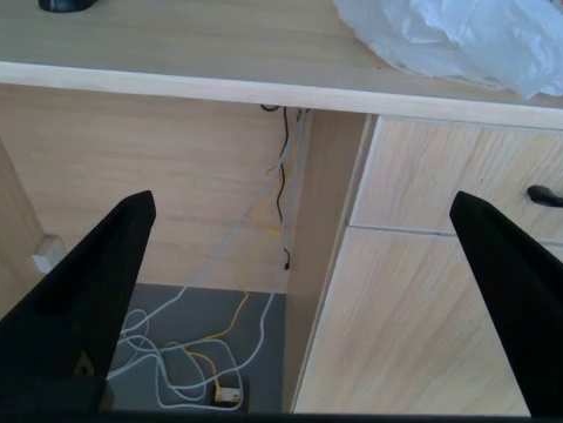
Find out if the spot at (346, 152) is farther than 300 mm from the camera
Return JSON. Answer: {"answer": true}
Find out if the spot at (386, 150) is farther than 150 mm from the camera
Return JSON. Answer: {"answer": true}
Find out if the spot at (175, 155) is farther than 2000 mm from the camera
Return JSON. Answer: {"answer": false}
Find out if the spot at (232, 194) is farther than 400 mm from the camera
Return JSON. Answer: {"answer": true}
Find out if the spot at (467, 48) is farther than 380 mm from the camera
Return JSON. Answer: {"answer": false}
